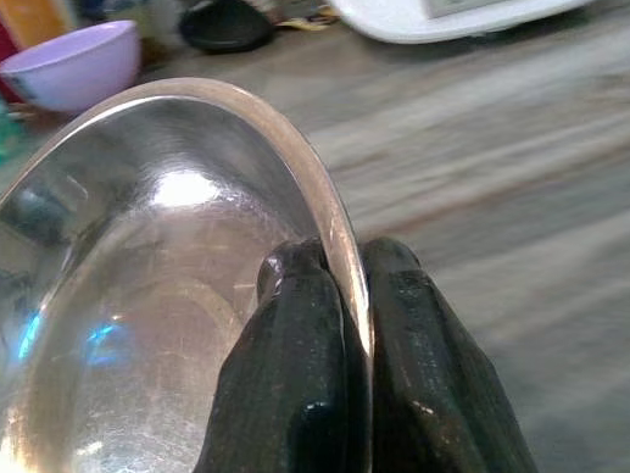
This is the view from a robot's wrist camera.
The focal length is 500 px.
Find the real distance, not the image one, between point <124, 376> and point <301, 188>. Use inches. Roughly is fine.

4 inches

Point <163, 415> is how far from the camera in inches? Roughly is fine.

5 inches

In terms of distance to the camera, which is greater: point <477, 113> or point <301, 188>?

point <477, 113>

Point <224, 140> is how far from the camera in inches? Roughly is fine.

5 inches

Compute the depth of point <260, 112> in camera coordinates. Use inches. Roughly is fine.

4 inches

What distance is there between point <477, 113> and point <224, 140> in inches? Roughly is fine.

8 inches

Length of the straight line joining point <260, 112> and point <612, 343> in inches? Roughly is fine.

5 inches

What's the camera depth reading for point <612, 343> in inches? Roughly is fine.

6 inches

